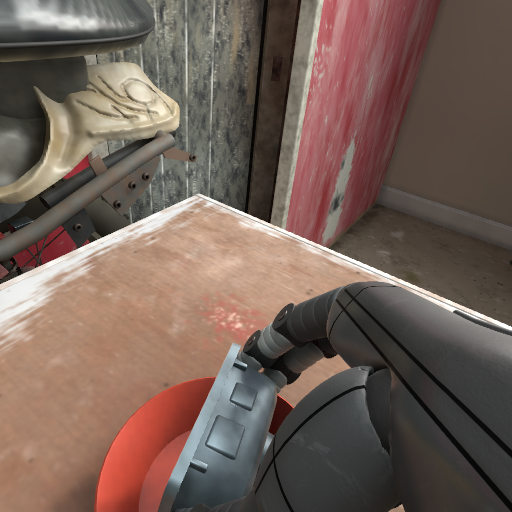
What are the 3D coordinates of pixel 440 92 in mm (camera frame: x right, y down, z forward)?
(763, -676, 1549)

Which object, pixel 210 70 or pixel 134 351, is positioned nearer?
pixel 134 351

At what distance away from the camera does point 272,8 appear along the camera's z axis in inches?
42.80

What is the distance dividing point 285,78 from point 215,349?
1.17 m

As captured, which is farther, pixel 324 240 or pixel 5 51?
pixel 324 240

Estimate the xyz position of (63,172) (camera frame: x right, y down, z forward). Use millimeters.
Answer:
(-262, -114, 509)

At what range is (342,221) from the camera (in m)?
1.51

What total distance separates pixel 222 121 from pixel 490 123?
107.9 cm

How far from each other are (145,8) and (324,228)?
95.6 centimetres

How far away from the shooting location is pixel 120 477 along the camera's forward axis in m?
0.16

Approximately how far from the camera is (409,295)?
0.10m

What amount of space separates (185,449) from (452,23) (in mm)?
1796

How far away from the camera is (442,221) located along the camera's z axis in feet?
5.75

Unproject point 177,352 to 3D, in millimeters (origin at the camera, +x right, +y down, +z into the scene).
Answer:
(-49, 60, 234)

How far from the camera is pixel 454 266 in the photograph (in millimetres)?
1488

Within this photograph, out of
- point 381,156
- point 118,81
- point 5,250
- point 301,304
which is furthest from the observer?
point 381,156

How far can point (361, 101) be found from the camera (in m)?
1.15

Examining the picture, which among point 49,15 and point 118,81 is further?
point 118,81

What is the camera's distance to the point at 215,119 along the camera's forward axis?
1.25 m

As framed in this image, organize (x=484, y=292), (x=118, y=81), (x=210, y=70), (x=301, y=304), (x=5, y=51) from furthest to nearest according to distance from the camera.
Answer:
(x=484, y=292) > (x=210, y=70) > (x=118, y=81) > (x=5, y=51) > (x=301, y=304)

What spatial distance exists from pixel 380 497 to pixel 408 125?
6.047 ft

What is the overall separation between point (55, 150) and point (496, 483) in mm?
576

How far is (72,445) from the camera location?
0.18 metres
